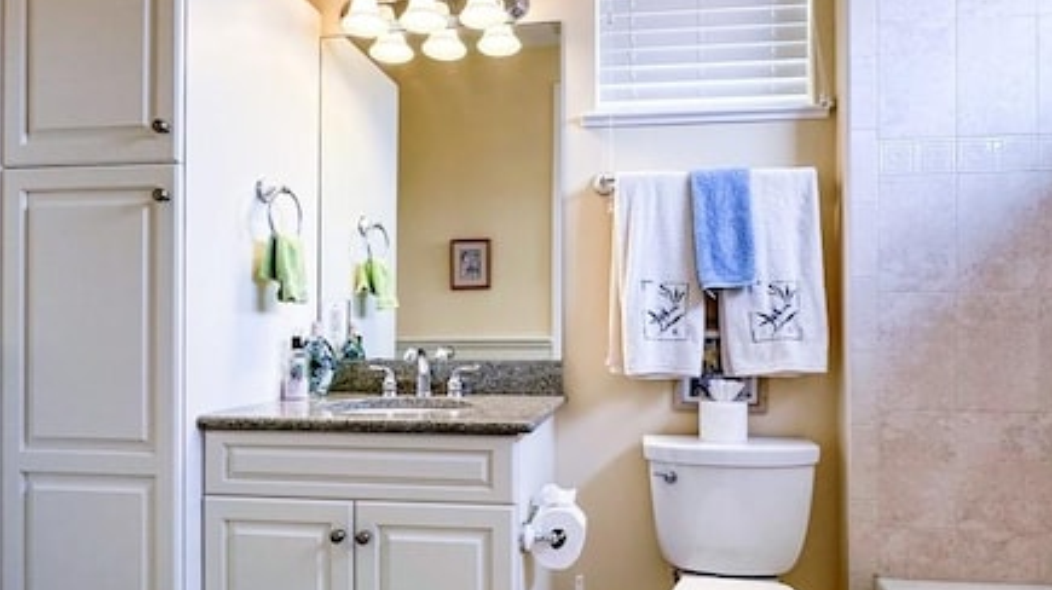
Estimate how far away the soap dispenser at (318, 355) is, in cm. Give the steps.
Endpoints: (316, 323), (325, 395)
Physical span ~ 21.2 cm
Span in the image = sqrt((325 - 316)**2 + (395 - 323)**2) = 73 px
Focal length ~ 720 px
Depth = focal length * physical span / span in the image = 720 * 21.2 / 73 = 209.1 cm
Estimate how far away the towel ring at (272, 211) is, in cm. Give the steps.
Endpoints: (276, 183), (276, 234)
Physical span ~ 13.7 cm
Span in the image = 234 - 183 = 51 px
Depth = focal length * physical span / span in the image = 720 * 13.7 / 51 = 193.4 cm
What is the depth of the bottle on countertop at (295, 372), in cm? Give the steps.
Endpoints: (295, 335), (295, 401)
Physical span ~ 18.4 cm
Span in the image = 401 - 335 = 66 px
Depth = focal length * physical span / span in the image = 720 * 18.4 / 66 = 200.7 cm
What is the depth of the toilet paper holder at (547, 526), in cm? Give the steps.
Endpoints: (520, 532), (569, 531)
Physical span ~ 11.0 cm
Span in the image = sqrt((569 - 520)**2 + (532 - 531)**2) = 49 px
Depth = focal length * physical span / span in the image = 720 * 11.0 / 49 = 161.6 cm
